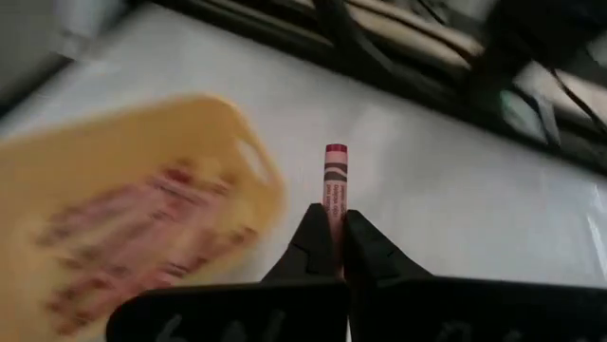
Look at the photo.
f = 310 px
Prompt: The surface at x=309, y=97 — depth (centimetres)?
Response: About 29.3 cm

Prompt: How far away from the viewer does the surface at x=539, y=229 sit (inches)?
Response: About 10.6 in

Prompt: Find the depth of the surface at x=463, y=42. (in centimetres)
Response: About 37.1 cm

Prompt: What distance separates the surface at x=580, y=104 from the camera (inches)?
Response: About 13.5 in

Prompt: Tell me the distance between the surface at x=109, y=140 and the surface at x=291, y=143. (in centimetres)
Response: About 13.3 cm

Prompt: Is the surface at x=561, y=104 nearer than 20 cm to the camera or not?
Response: No

